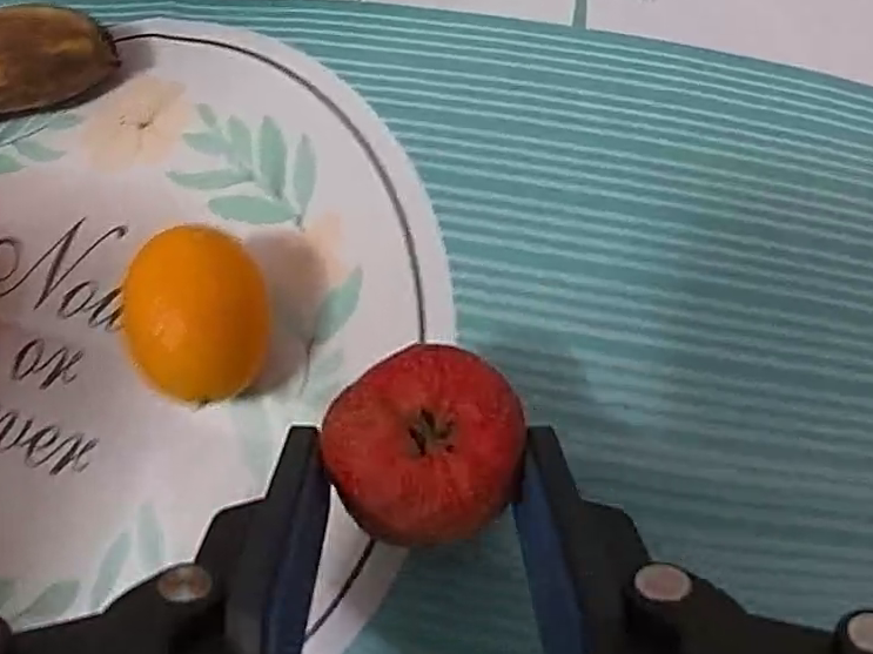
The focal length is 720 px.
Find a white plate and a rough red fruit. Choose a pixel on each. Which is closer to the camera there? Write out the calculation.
White plate: at (28, 487), depth: about 14.5 cm
Rough red fruit: at (420, 445), depth: about 10.5 cm
Compare the depths: 10.5 < 14.5
Closer: rough red fruit
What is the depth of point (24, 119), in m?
0.192
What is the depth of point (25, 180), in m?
0.182
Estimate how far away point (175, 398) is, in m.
0.137
